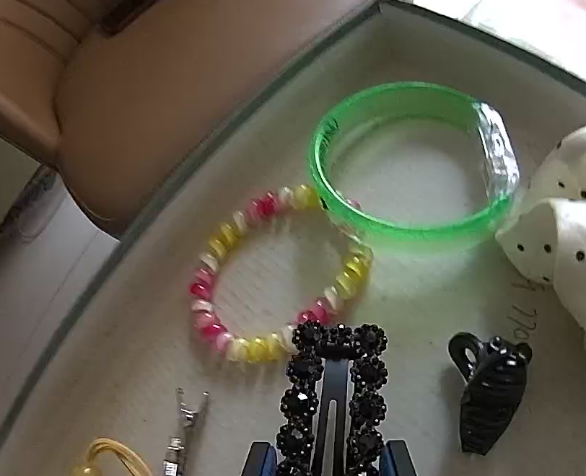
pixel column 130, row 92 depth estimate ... 0.472 meters
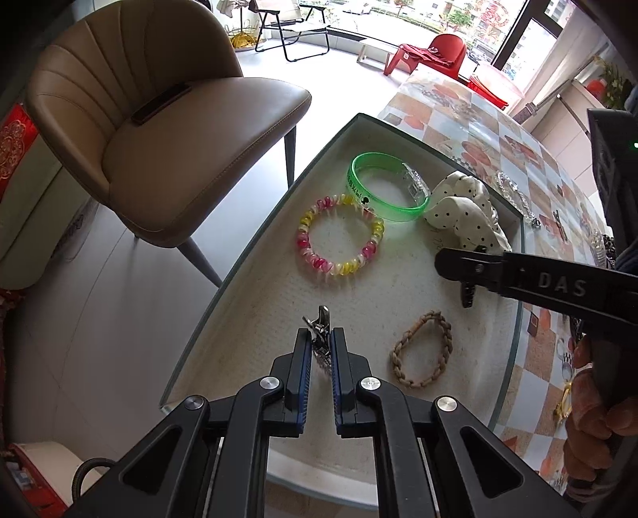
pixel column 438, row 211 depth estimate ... 0.188 meters
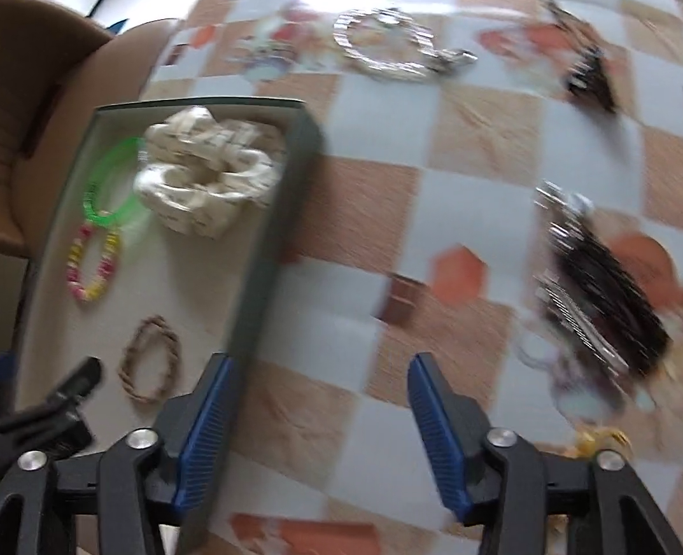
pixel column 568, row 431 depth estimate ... 0.164 meters
